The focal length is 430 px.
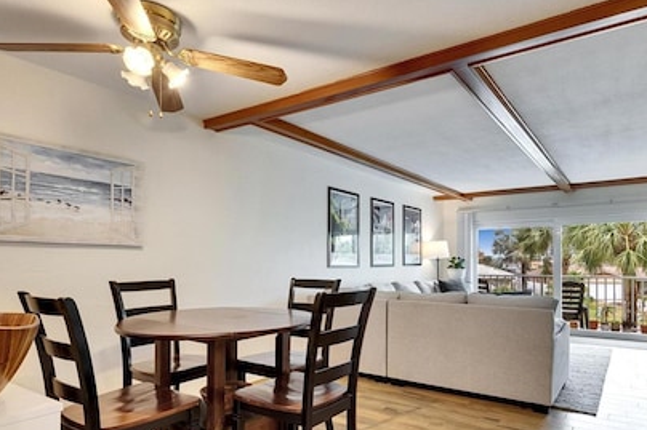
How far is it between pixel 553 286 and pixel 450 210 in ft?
7.27

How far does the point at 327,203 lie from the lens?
5.15 metres

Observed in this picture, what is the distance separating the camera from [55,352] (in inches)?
60.7

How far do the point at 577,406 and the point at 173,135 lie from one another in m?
3.82

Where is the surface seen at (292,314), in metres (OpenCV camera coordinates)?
(-0.17, 0.56, 2.41)

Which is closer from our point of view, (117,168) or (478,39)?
(478,39)

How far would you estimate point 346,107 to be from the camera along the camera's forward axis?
3534mm

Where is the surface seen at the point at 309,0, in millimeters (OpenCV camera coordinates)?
(-51, -947, 2046)

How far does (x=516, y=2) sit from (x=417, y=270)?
5505 millimetres

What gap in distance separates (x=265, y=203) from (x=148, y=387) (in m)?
2.50

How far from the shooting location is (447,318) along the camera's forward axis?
352cm

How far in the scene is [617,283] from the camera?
6.38 meters

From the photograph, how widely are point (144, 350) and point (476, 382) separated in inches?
102

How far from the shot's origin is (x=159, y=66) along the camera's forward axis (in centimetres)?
211

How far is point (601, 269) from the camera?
21.4ft

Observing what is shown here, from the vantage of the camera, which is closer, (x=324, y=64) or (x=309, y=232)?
(x=324, y=64)

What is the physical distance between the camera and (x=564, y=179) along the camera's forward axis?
18.7 feet

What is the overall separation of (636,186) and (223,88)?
601 cm

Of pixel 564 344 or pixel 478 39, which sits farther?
pixel 564 344

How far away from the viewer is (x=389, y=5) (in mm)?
2063

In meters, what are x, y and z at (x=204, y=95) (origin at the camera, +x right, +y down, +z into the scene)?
(-0.83, -0.83, 3.23)

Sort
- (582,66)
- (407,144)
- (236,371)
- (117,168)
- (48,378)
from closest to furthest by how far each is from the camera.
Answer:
(48,378) < (236,371) < (582,66) < (117,168) < (407,144)

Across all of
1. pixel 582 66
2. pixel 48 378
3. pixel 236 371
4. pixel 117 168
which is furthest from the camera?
pixel 117 168
